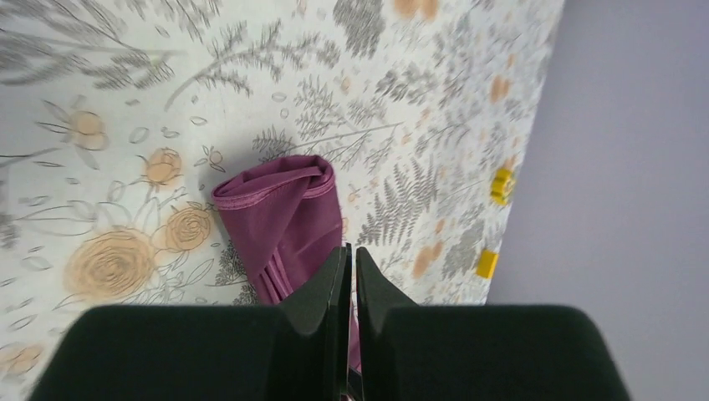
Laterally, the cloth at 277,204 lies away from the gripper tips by 4.5 cm left.
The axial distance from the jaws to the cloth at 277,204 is 5.6 cm.
